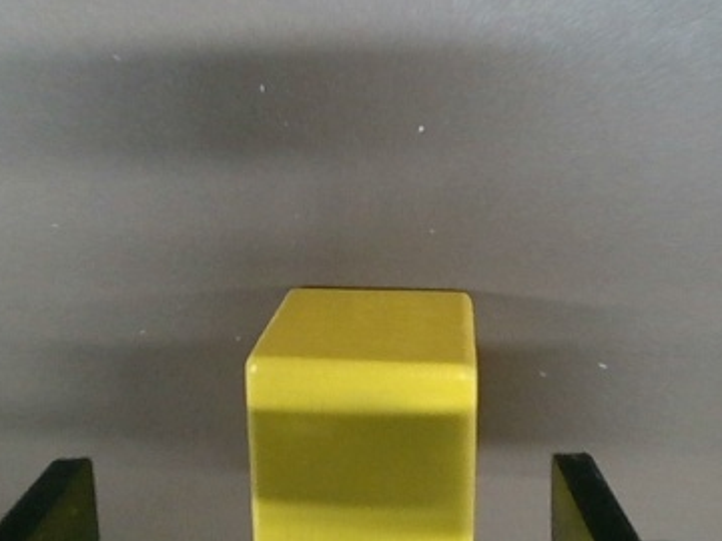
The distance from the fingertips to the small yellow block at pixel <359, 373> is 2.3 centimeters.
